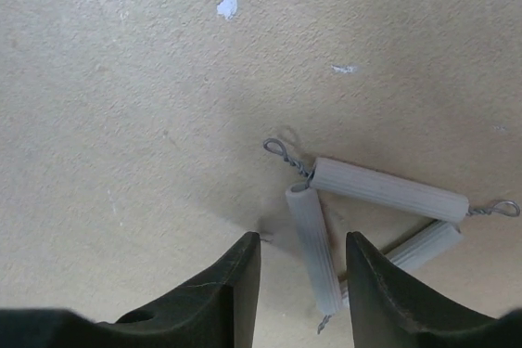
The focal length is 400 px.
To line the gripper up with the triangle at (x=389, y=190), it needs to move 1.2 inches to the right.
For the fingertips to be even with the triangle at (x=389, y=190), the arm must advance 0.3 inches.
